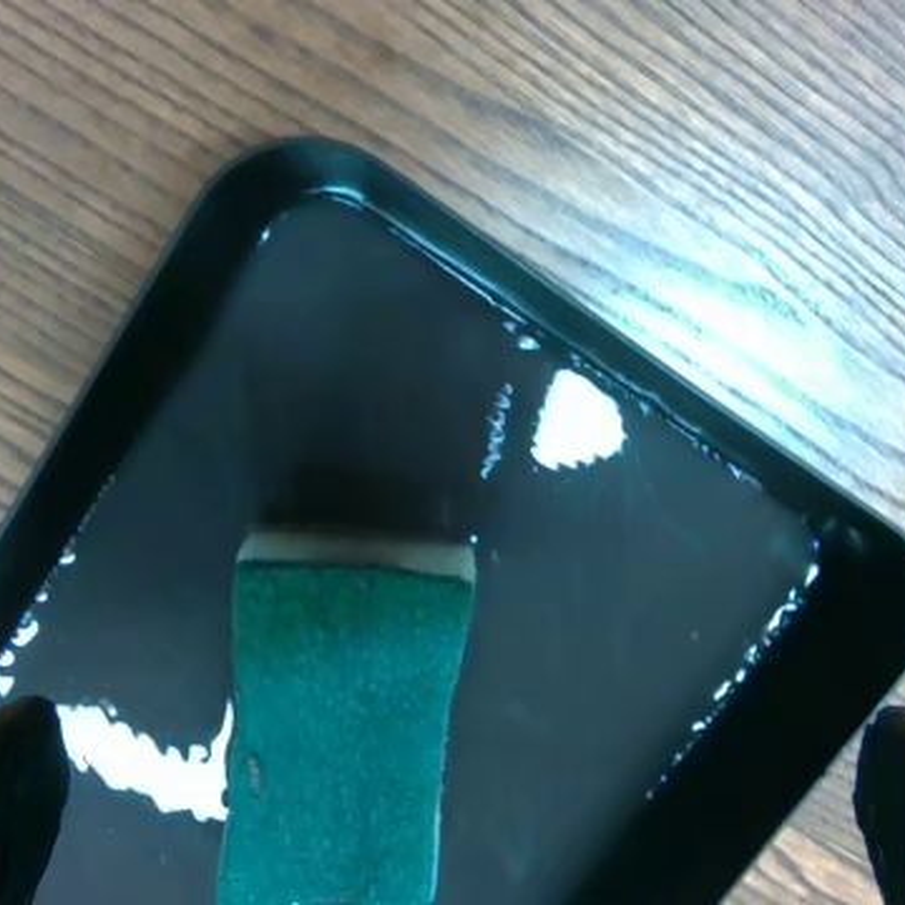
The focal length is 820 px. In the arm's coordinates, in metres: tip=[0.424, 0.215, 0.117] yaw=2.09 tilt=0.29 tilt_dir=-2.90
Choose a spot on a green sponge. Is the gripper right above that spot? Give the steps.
Green sponge: pixel (350, 612)
Going straight down, the gripper lands at: (423, 501)
Offset right in the picture ≈ -0.018 m
Offset up in the picture ≈ -0.019 m
Picture right, in the arm's axes = (cos(yaw), sin(yaw)) = (cos(2.09), sin(2.09)) = (-0.496, 0.868)
Picture up, in the arm's axes = (-sin(yaw), cos(yaw)) = (-0.868, -0.496)
Move = offset right * picture right + offset up * picture up = -0.018 * (-0.496, 0.868) + (-0.019) * (-0.868, -0.496) = (0.025, -0.006) m
New position = tip + move = (0.424, 0.215) + (0.025, -0.006) = (0.449, 0.209) m
Length of the move = sqrt(0.025^2 + (-0.006)^2) = 0.026 m
Lined up (within 0.02 m)? 0.026 >= 0.02, so no
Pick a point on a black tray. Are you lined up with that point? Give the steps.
Black tray: pixel (355, 375)
Going straight down, the gripper lands at: (423, 501)
Offset right in the picture ≈ -0.017 m
Offset up in the picture ≈ 0.033 m
Picture right, in the arm's axes = (cos(yaw), sin(yaw)) = (cos(2.09), sin(2.09)) = (-0.496, 0.868)
Picture up, in the arm's axes = (-sin(yaw), cos(yaw)) = (-0.868, -0.496)
Move = offset right * picture right + offset up * picture up = -0.017 * (-0.496, 0.868) + 0.033 * (-0.868, -0.496) = (-0.020, -0.031) m
New position = tip + move = (0.424, 0.215) + (-0.020, -0.031) = (0.404, 0.184) m
Length of the move = sqrt((-0.020)^2 + (-0.031)^2) = 0.037 m
Lined up (within 0.02 m)? 0.037 >= 0.02, so no
